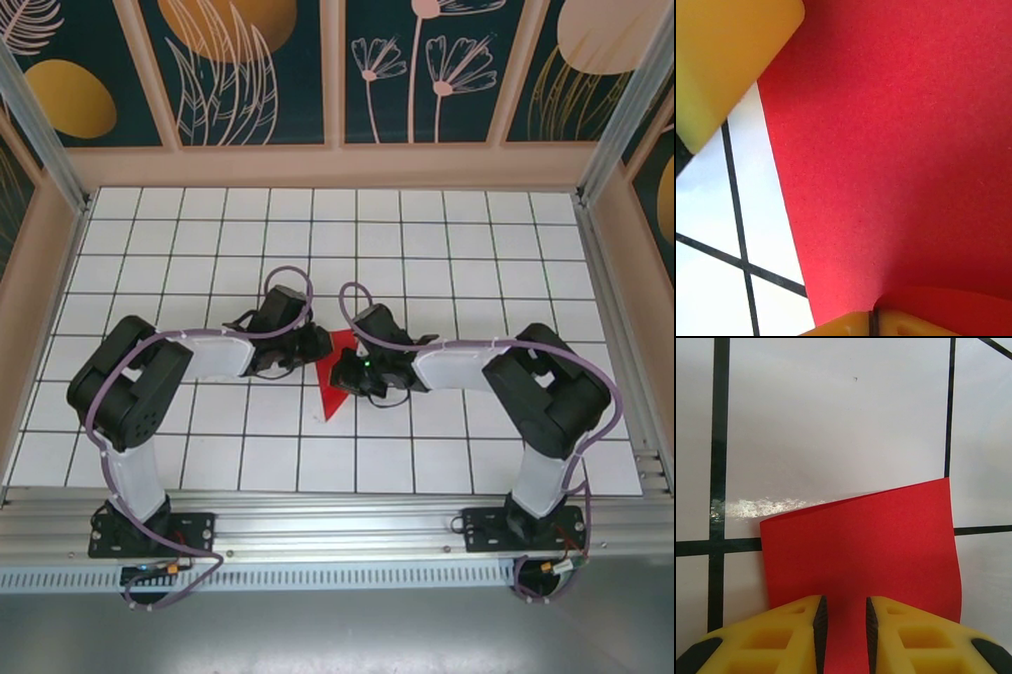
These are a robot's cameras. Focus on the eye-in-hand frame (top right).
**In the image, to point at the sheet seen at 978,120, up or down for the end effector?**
Up

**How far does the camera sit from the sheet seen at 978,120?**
70 millimeters

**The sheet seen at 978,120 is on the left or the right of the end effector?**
Right

